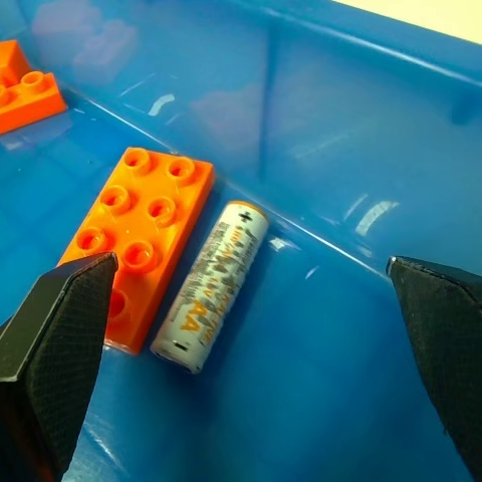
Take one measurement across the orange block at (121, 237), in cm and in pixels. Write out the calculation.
Actual size ~ 3.1 cm
Endpoints: (84, 221), (176, 261)
Apparent size = sqrt((176 - 84)**2 + (261 - 221)**2) = 100 px
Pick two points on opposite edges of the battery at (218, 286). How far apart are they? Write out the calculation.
Actual size ~ 1.4 cm
Endpoints: (189, 272), (235, 295)
Apparent size = sqrt((235 - 189)**2 + (295 - 272)**2) = 51 px
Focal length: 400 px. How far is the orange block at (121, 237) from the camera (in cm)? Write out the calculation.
Depth = focal length * actual size / apparent size = 400 * 3.1 / 100 = 12.4 cm
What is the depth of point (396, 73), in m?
0.07
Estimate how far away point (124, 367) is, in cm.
10.5
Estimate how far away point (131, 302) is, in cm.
10.7
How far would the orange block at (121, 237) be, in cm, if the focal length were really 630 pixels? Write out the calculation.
Depth = focal length * actual size / apparent size = 630 * 3.1 / 100 = 19.5 cm
